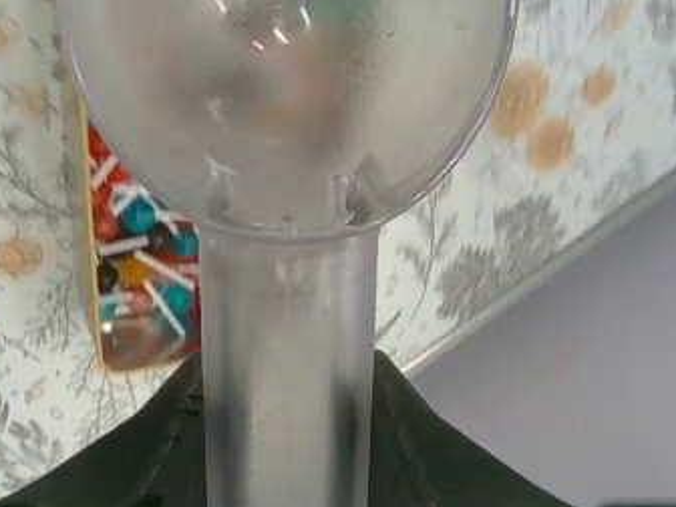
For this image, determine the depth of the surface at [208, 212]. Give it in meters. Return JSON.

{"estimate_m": 0.102}

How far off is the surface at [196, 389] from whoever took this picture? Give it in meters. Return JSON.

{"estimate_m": 0.118}

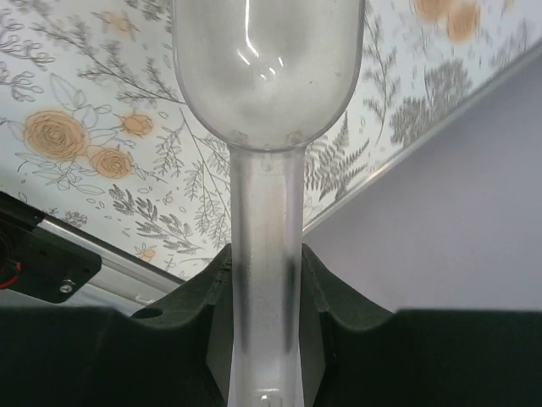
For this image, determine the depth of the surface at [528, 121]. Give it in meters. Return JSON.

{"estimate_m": 0.321}

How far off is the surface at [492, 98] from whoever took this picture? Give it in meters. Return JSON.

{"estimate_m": 0.339}

